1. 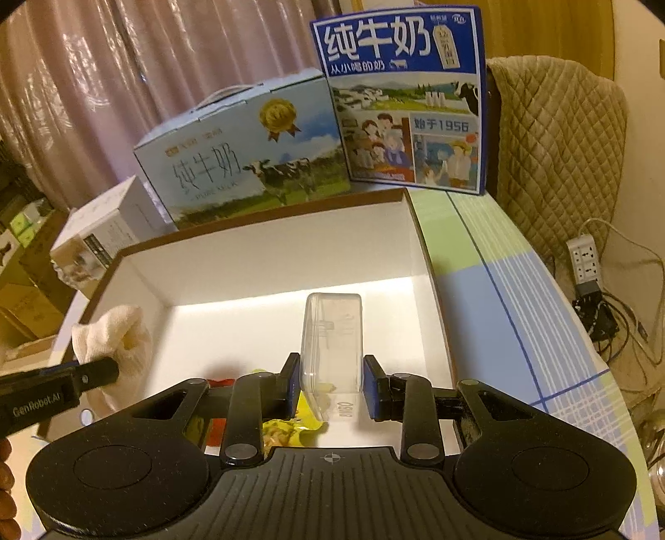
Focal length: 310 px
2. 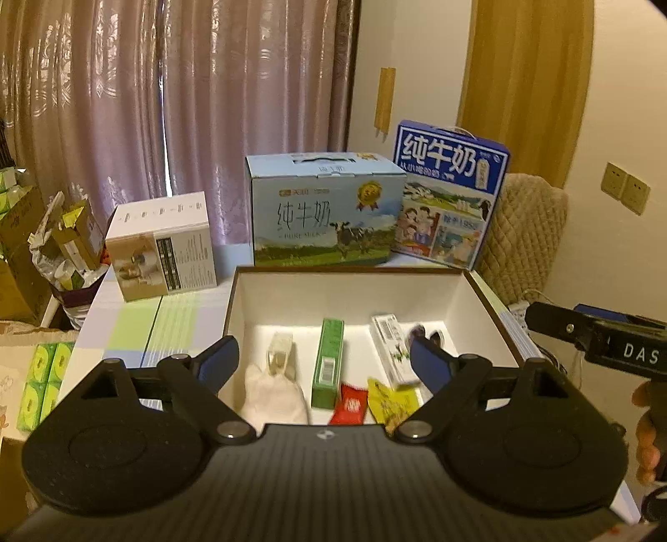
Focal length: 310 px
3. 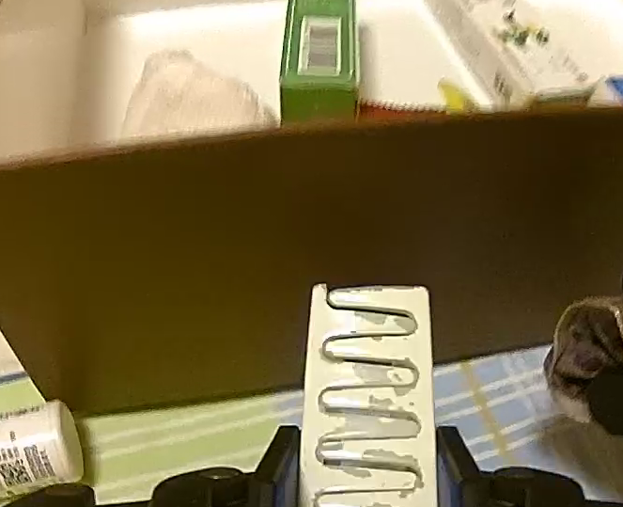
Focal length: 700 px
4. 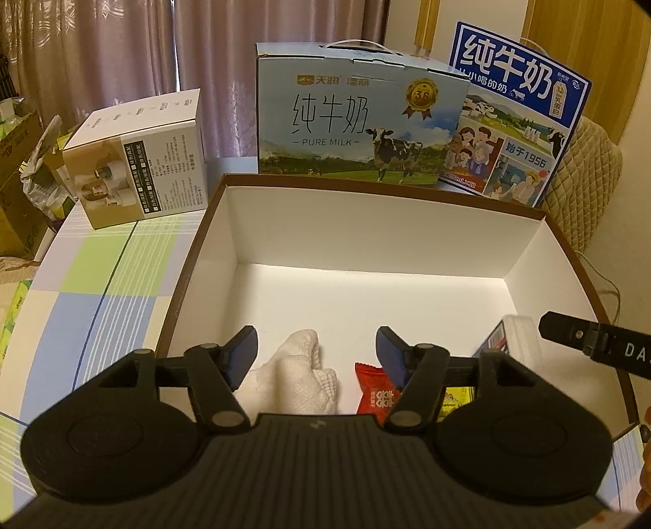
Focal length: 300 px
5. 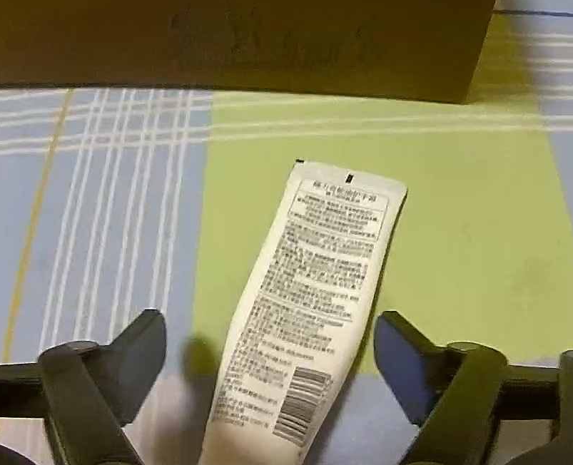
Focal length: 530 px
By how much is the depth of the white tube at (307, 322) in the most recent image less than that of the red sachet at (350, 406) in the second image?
7.0 in
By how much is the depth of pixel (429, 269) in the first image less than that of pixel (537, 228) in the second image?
22.5 in
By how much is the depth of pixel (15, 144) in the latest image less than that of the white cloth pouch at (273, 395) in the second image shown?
3.7 in
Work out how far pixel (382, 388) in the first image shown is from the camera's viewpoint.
about 4.0 in
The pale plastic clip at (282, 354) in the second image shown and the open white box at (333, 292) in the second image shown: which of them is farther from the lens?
the open white box
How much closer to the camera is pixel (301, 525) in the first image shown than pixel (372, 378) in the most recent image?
5.4 in
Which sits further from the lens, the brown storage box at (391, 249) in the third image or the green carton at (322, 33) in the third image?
the green carton
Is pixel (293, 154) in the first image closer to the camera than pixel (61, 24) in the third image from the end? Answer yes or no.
no
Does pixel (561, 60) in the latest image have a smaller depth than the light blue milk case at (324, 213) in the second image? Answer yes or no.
yes
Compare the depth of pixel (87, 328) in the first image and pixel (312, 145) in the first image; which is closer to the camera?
pixel (87, 328) in the first image
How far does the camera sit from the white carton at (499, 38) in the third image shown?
about 13.0 in
